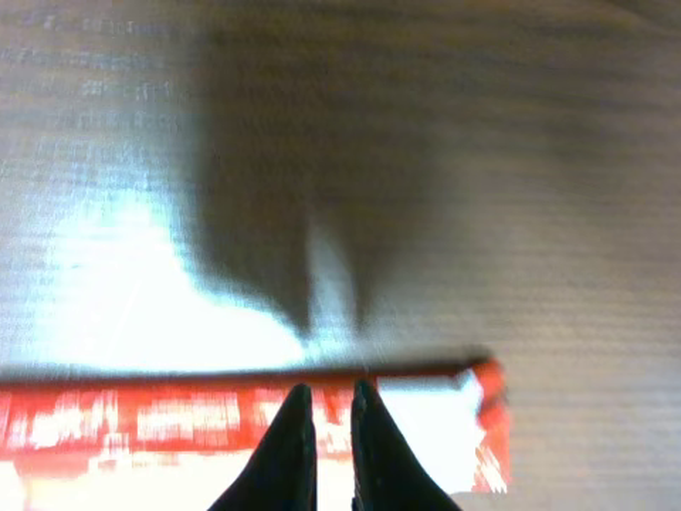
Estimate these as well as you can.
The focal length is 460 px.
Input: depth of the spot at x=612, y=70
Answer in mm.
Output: 94 mm.
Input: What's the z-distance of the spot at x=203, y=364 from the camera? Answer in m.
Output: 0.108 m.
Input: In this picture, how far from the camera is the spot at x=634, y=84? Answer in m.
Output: 0.096 m.
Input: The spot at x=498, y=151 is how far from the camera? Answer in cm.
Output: 9.7 cm.
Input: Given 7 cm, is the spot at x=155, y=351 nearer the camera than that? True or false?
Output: False.
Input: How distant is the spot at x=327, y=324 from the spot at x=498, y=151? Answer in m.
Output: 0.053 m.
